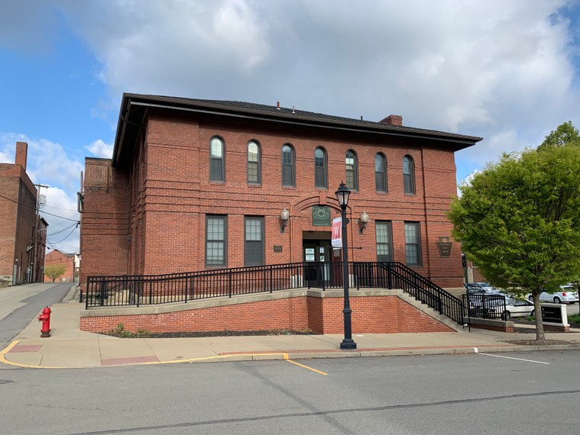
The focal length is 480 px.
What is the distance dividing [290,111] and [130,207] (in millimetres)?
9292

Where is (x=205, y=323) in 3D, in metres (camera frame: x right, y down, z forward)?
(-2.53, 3.16, 14.45)

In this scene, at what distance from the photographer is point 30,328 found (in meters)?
14.7

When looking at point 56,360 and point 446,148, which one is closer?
point 56,360

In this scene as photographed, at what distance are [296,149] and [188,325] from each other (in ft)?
27.2

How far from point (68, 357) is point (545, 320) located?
1728 centimetres

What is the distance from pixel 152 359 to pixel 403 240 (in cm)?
1276

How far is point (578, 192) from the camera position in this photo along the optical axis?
547 inches

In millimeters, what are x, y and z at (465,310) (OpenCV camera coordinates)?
(6996, 3725, 19230)

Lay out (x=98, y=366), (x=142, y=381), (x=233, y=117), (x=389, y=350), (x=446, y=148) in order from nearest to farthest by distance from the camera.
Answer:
(x=142, y=381) → (x=98, y=366) → (x=389, y=350) → (x=233, y=117) → (x=446, y=148)

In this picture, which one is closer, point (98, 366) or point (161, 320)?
point (98, 366)

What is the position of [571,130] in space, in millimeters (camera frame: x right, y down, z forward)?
(13218, -4103, 22580)

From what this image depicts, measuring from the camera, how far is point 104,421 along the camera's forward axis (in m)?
5.79

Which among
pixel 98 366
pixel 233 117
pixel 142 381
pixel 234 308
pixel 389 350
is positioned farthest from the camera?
pixel 233 117

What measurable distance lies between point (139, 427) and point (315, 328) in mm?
10083

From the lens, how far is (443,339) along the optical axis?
14344mm

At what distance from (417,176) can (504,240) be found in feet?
24.4

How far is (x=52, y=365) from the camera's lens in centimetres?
957

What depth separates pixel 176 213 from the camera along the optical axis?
55.2 ft

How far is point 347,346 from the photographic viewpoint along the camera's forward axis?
477 inches

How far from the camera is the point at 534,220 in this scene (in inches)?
553

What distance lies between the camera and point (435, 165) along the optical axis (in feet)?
70.0
